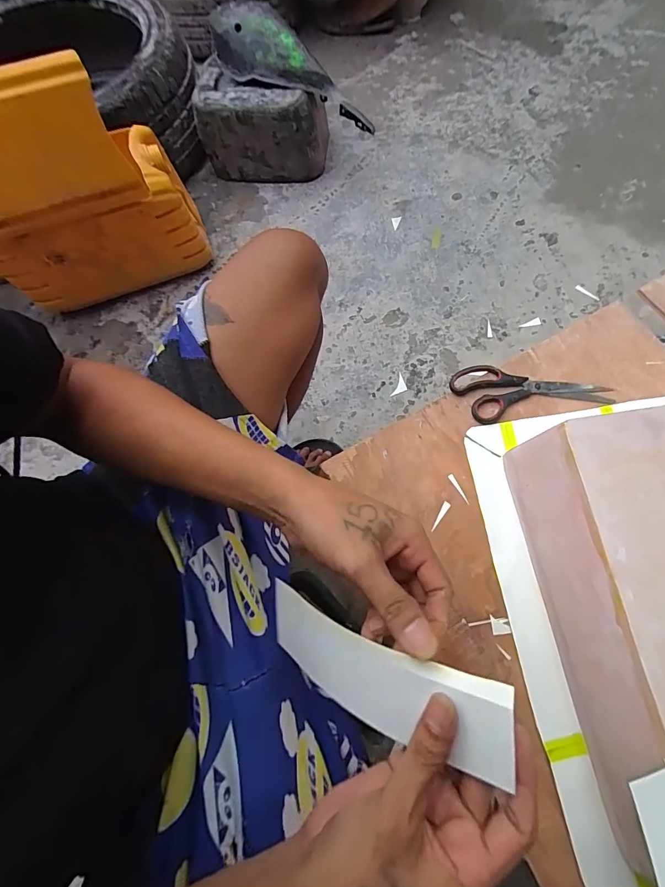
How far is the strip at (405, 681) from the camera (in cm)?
26.6
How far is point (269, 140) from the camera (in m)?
0.973
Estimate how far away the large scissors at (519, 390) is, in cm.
57.7
